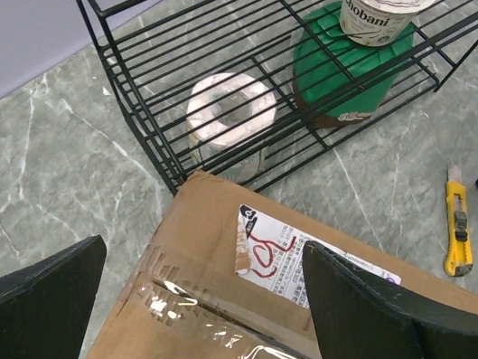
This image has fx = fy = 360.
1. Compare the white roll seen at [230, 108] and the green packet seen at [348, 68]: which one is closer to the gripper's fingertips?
the white roll
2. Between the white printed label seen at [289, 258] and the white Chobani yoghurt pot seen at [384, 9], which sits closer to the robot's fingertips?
the white printed label
